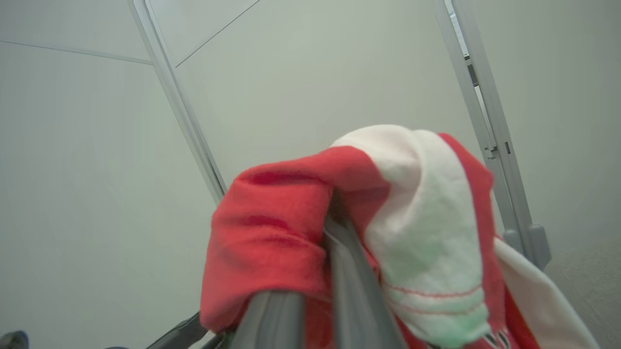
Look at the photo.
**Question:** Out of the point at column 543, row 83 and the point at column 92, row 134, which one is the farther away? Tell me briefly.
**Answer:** I'd go with the point at column 92, row 134.

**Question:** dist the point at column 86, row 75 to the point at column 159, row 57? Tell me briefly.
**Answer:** Just about 0.317 m.

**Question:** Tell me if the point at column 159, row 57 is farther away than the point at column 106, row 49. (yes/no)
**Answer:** yes

